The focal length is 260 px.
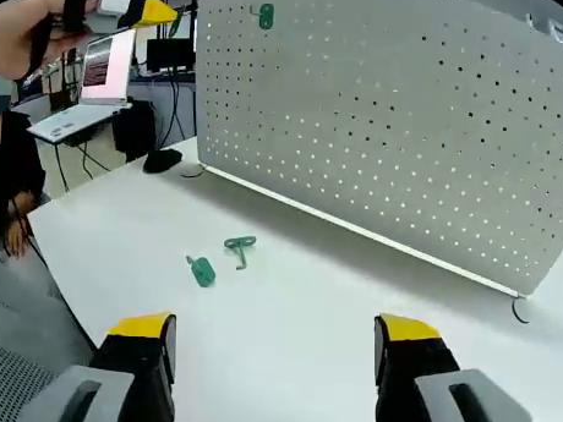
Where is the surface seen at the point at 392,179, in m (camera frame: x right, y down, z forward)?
(0.156, -0.043, 0.339)

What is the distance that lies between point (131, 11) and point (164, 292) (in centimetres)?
31.0

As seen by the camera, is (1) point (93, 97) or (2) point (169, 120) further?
(2) point (169, 120)

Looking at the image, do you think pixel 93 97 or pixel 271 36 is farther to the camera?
pixel 93 97

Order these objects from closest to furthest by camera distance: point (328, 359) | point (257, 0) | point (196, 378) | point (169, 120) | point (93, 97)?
point (196, 378) → point (328, 359) → point (257, 0) → point (93, 97) → point (169, 120)

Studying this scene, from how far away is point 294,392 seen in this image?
200 millimetres

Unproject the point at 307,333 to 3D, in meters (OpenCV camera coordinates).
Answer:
(0.029, 0.132, 0.256)

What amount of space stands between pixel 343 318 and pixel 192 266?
0.640 feet

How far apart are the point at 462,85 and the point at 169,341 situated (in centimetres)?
36.0

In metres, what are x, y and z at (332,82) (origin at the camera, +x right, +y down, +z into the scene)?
(0.072, -0.175, 0.320)

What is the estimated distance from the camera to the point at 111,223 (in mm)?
365

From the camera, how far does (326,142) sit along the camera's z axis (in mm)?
369

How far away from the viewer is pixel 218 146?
49.3 centimetres

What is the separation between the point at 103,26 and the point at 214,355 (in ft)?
1.117

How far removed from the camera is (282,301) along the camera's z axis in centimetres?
29.0

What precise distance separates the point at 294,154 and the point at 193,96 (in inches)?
80.45

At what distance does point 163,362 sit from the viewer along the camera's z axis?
71 millimetres

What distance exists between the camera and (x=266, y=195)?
18.84 inches

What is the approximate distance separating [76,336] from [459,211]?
51.2 cm

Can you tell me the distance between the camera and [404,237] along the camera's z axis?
368 millimetres

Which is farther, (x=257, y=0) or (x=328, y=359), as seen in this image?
(x=257, y=0)

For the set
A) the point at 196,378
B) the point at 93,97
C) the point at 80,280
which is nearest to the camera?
the point at 196,378

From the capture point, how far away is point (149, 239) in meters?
0.350
